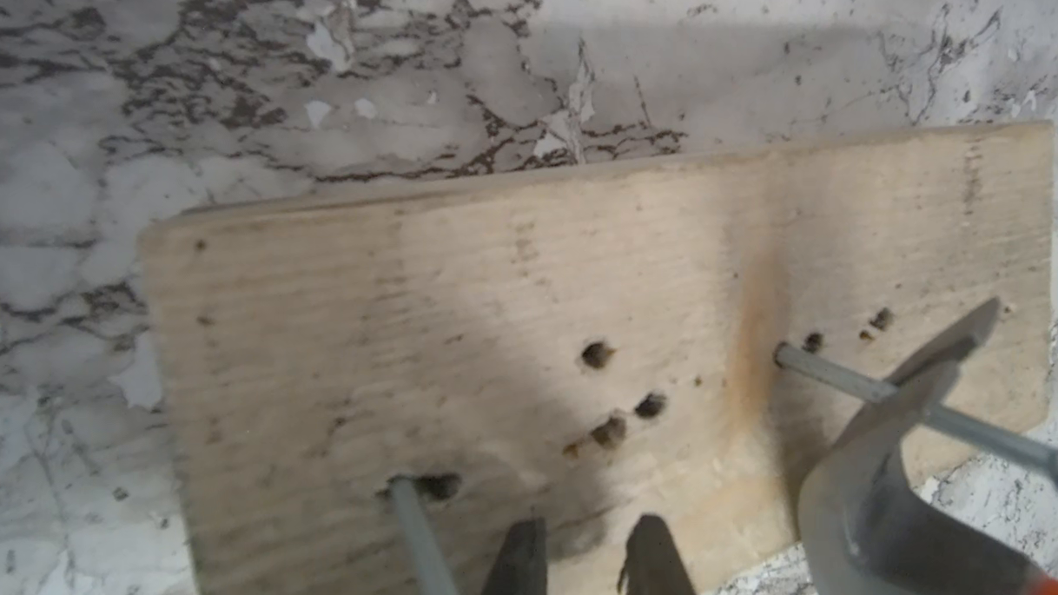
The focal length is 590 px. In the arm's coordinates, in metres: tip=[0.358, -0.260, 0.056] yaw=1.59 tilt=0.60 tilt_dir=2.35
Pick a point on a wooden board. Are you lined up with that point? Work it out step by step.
Wooden board: pixel (377, 329)
Spot straight below the gripper: (574, 542)
Offset right in the picture ≈ -0.029 m
Offset up in the picture ≈ 0.037 m
Picture right, in the arm's axes = (cos(yaw), sin(yaw)) = (cos(1.59), sin(1.59)) = (-0.019, 1.000)
Picture up, in the arm's axes = (-sin(yaw), cos(yaw)) = (-1.000, -0.019)
Move = offset right × picture right + offset up × picture up = -0.029 × (-0.019, 1.000) + 0.037 × (-1.000, -0.019) = (-0.036, -0.030) m
Goal = tip + move = (0.358, -0.260) + (-0.036, -0.030) = (0.322, -0.290) m
Length of the move = √((-0.036)² + (-0.030)²) = 0.047 m
Lined up (within 0.02 m)? 0.047 ≥ 0.02, so no
